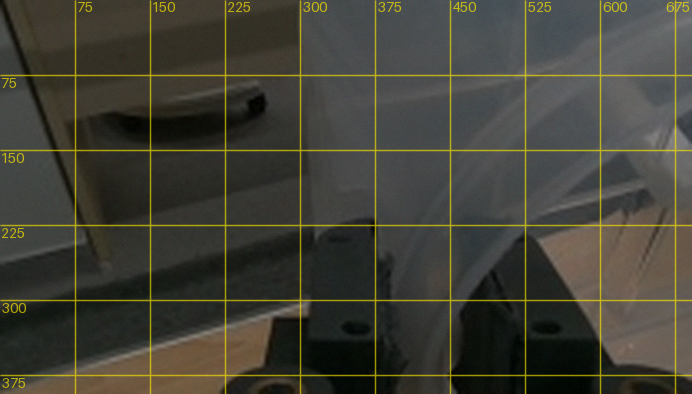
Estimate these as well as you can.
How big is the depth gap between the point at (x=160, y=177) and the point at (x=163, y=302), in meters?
About 0.35 m.
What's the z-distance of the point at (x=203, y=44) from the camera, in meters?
That's 1.33 m.
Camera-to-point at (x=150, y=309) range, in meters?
Approximately 1.36 m.
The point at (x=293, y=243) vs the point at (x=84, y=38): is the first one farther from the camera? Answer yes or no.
Yes.
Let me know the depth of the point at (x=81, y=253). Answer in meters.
1.43 m.
